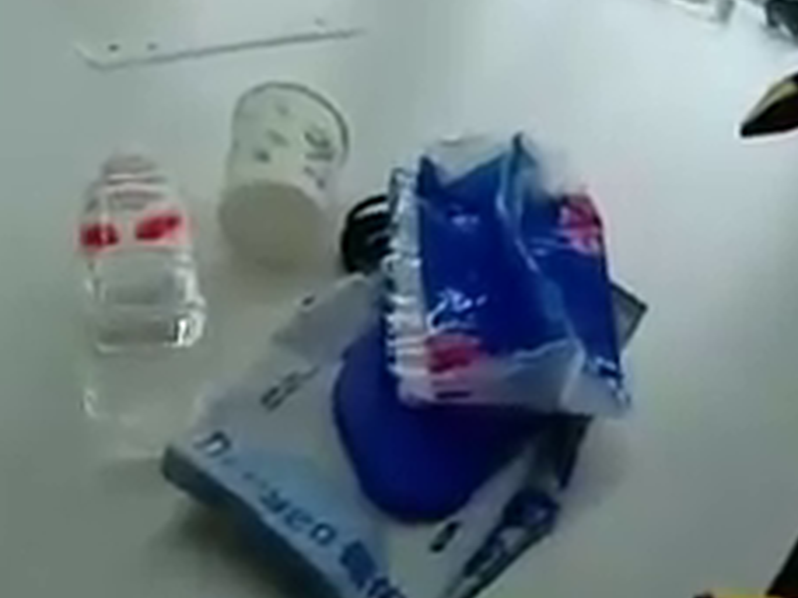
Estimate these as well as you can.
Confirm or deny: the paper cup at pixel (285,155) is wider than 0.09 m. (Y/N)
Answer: N
